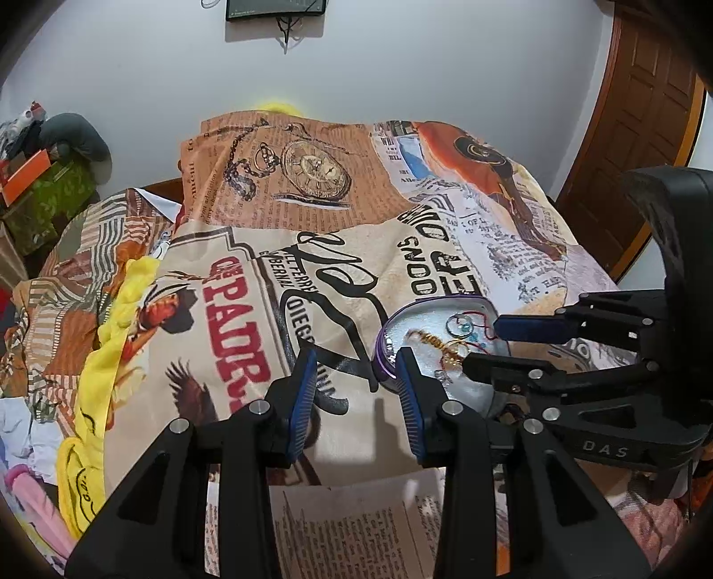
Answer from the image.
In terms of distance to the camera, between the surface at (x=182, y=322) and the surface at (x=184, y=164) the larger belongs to the surface at (x=184, y=164).
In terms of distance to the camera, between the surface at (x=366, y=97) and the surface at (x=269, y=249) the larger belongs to the surface at (x=366, y=97).
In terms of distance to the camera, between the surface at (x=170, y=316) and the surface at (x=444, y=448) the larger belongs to the surface at (x=170, y=316).
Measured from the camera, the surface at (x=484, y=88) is 1084 mm away.
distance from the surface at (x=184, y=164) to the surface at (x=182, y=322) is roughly 332 mm
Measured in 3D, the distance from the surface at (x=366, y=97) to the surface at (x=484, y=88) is 681 mm.
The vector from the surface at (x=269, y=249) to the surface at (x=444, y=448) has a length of 325 mm.
